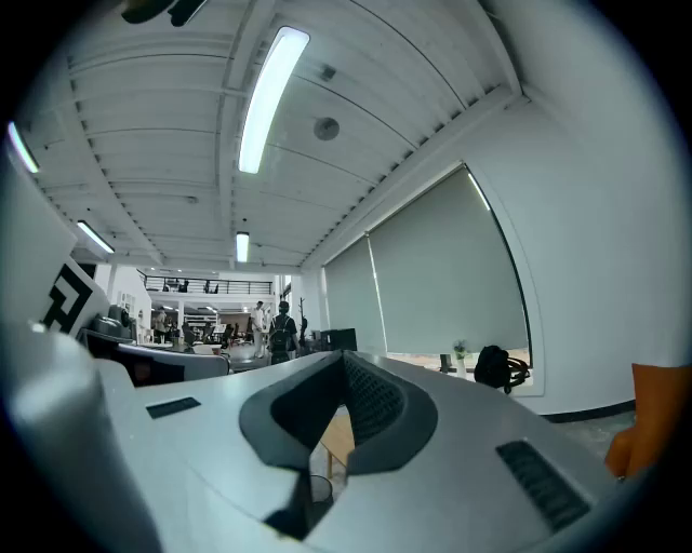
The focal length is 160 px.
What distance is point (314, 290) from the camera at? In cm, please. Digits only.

398.2

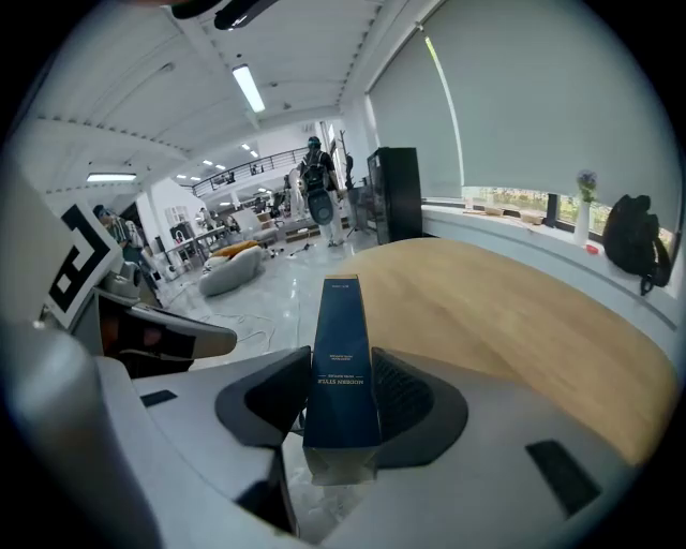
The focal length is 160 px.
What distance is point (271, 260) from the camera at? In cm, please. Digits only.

237.7

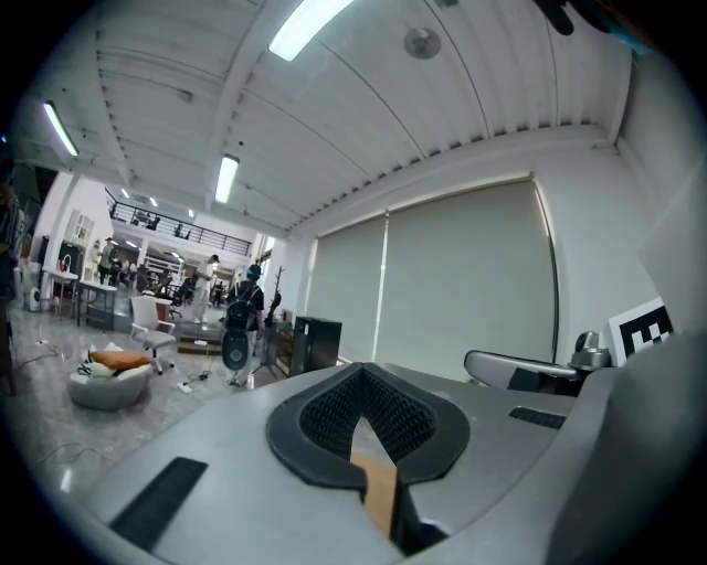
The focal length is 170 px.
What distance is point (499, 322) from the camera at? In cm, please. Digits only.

108.8

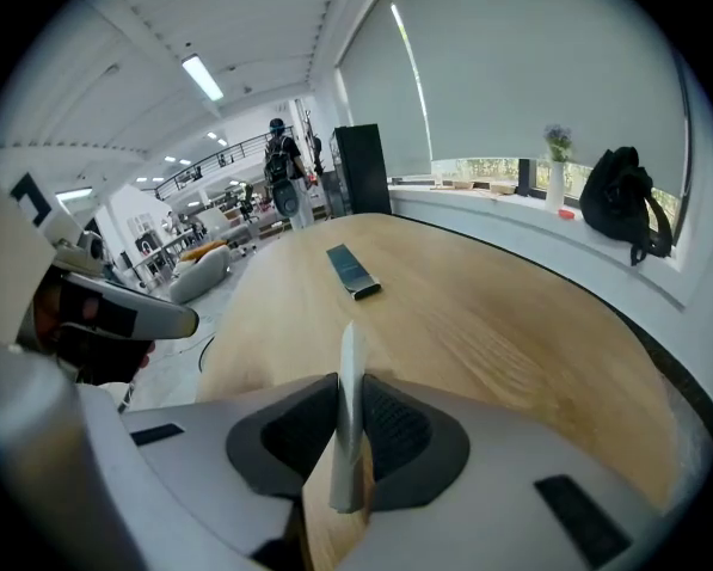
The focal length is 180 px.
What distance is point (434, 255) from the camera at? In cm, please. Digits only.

29.8

